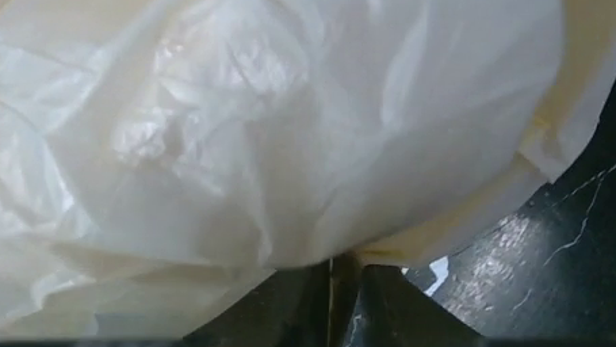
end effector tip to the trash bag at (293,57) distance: 8 centimetres
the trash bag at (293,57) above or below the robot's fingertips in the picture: above
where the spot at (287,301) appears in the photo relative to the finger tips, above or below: below
